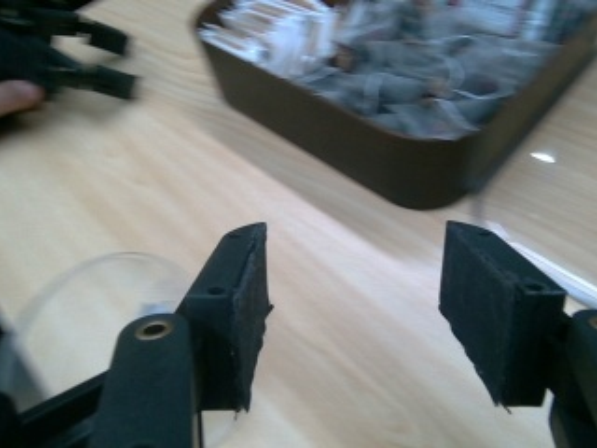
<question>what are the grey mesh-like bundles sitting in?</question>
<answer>a dark brown container</answer>
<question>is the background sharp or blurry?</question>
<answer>pretty blurry</answer>
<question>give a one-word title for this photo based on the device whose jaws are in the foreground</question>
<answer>gripper</answer>
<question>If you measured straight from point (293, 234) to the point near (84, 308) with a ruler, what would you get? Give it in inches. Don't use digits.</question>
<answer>six inches</answer>
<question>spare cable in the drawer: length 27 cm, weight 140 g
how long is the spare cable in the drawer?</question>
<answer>the spare cable is 27 cm long.</answer>
